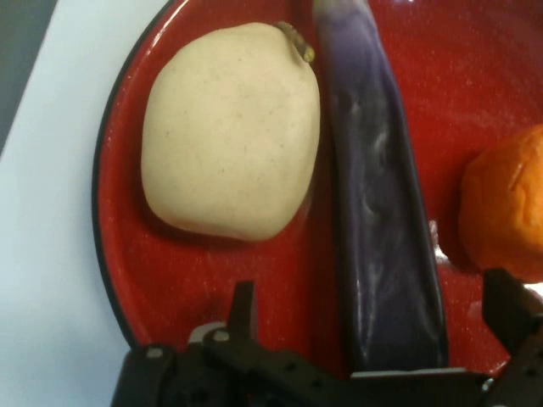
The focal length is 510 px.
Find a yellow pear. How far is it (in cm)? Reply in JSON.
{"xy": [231, 128], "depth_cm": 17.4}
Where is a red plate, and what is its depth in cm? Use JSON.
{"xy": [510, 60], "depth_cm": 24.3}
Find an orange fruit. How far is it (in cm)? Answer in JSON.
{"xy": [506, 203], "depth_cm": 18.9}
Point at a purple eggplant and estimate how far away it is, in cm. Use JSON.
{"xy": [383, 212], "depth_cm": 19.6}
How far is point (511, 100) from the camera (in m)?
0.240
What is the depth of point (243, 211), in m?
0.178
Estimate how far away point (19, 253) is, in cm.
22.7
